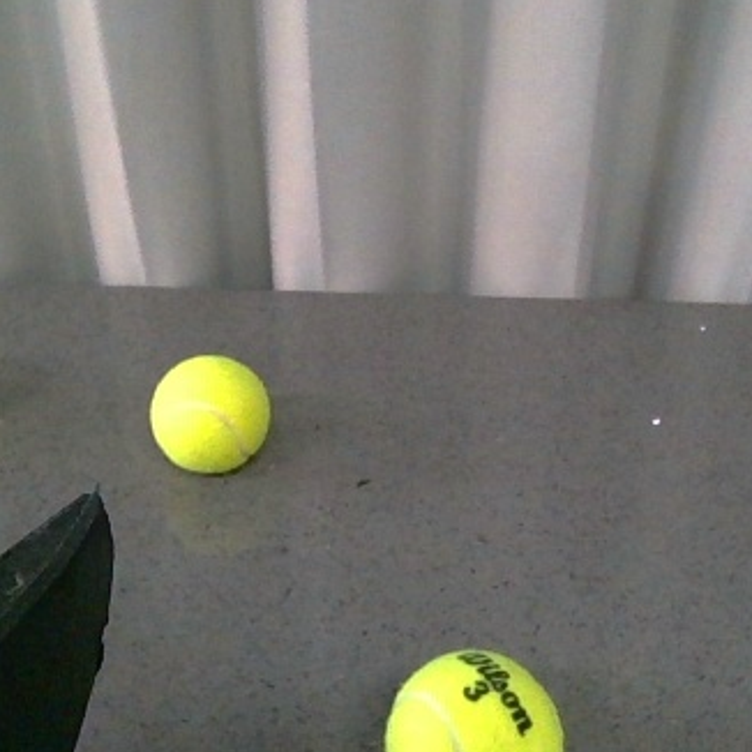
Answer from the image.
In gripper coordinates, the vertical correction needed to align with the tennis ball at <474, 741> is 0.22 meters down.
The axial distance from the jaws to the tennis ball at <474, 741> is 0.13 meters.
